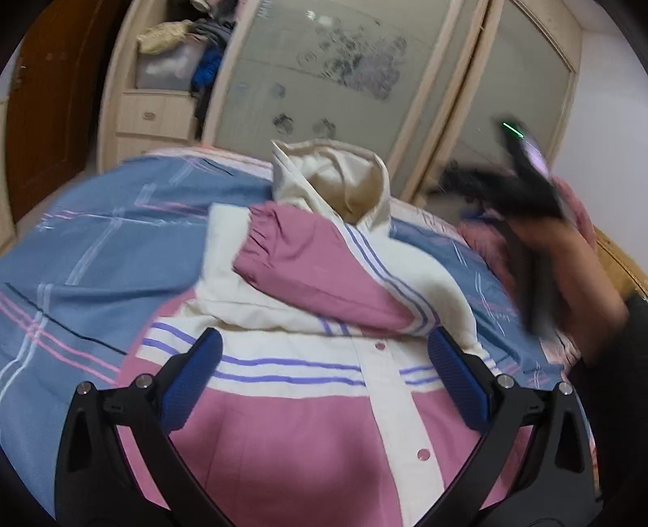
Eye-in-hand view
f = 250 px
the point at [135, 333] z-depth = 19.3 centimetres
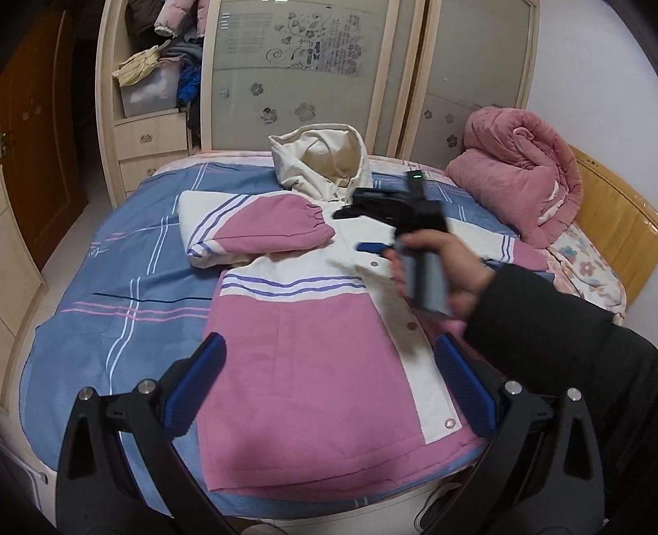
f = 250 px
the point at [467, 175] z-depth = 101.0 centimetres
